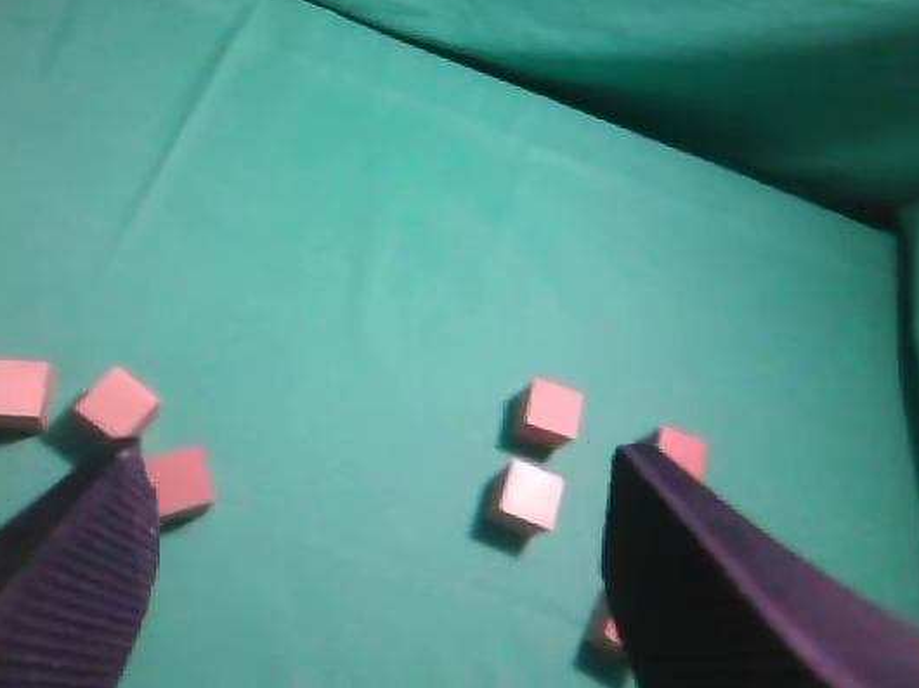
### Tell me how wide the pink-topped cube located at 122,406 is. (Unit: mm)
34 millimeters, roughly.

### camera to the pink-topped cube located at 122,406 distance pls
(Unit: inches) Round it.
Depth: 17 inches.

